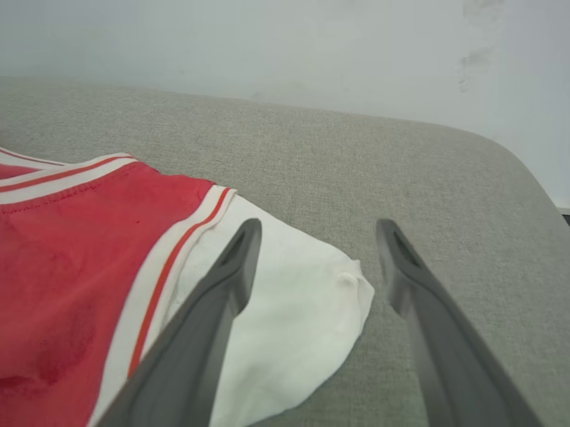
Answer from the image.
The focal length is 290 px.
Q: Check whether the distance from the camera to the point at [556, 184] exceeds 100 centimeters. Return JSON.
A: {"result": false}
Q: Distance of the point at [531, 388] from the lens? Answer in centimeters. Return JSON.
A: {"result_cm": 14.0}
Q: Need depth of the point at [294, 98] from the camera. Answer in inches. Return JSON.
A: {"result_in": 20.1}
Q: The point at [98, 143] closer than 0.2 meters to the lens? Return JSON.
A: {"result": false}
